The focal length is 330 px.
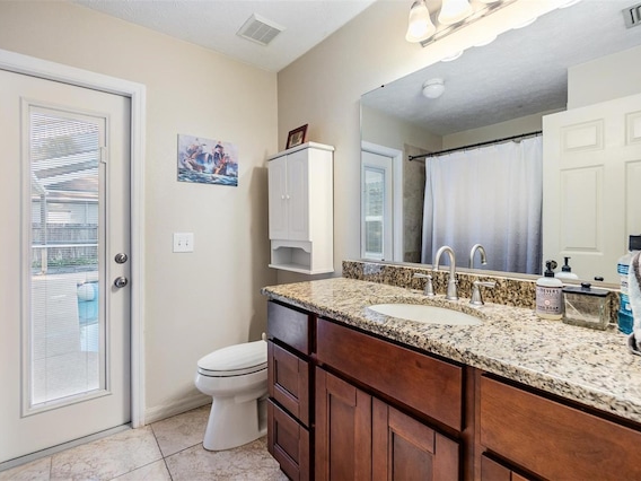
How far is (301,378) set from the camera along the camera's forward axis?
4.24 ft

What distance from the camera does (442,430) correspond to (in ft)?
2.65

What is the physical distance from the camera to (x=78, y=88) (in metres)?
1.81

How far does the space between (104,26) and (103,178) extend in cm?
84

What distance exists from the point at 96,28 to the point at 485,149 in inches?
83.6

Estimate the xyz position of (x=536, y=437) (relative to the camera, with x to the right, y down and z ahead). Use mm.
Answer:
(423, 385, 636)

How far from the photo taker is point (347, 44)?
1910mm

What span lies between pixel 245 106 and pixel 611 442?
8.06 ft

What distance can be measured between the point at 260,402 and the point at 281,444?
624mm

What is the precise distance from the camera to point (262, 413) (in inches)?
78.1

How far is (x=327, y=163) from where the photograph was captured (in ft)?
6.53

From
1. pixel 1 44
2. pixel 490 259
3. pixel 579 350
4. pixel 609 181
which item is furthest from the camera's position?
pixel 1 44

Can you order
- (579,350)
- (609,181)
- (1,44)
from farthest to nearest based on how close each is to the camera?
(1,44) > (609,181) > (579,350)

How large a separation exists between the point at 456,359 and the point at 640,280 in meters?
0.45

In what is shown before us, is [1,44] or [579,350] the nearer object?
[579,350]

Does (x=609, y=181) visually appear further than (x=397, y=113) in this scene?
No

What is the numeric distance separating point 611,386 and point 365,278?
127cm

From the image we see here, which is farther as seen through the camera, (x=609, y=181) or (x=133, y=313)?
(x=133, y=313)

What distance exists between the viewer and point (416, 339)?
0.86m

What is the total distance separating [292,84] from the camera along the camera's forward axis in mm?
2348

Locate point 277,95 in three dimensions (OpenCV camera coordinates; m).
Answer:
(-0.33, -1.11, 2.52)

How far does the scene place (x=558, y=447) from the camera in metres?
0.61

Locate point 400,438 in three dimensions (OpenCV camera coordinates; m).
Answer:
(0.22, 0.55, 0.91)
